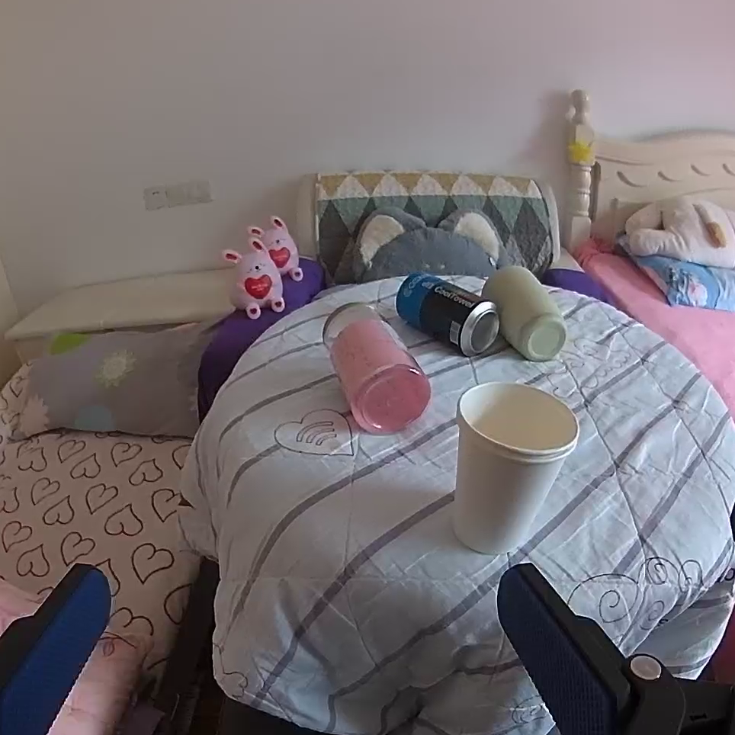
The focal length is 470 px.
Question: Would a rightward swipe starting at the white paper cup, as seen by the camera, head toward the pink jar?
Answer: No

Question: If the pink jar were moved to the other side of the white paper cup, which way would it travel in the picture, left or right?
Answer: Right

